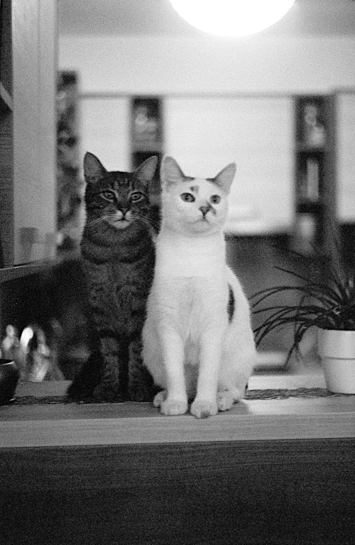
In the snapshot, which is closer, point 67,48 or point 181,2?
point 181,2

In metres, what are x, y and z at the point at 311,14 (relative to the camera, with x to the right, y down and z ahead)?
(0.85, -1.64, 3.55)

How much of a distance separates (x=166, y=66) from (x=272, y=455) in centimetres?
341

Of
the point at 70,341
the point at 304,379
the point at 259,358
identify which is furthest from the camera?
the point at 259,358

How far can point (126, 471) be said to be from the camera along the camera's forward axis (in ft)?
3.22

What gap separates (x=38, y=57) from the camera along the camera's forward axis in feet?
4.66

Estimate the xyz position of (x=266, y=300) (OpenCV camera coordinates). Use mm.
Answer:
(619, 193, 3863)

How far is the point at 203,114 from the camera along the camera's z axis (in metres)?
3.69

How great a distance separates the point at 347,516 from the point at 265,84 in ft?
11.3

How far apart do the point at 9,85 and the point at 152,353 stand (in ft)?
1.90

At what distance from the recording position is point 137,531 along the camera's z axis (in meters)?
0.99

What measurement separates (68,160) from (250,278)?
1489 millimetres

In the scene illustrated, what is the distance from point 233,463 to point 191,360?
19 cm

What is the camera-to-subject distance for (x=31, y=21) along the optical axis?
4.25 ft

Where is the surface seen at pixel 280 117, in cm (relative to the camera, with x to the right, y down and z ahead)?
(68, -103, 369)

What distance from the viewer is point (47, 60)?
1.58 meters

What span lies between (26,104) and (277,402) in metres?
0.84

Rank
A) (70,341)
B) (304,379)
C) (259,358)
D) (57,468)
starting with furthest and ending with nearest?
(259,358) > (70,341) > (304,379) > (57,468)

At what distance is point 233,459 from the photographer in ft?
3.24

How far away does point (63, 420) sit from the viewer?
3.15 ft

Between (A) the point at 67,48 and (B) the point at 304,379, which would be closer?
(B) the point at 304,379

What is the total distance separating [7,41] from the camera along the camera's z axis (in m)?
1.05

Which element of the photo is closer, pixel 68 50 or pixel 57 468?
pixel 57 468
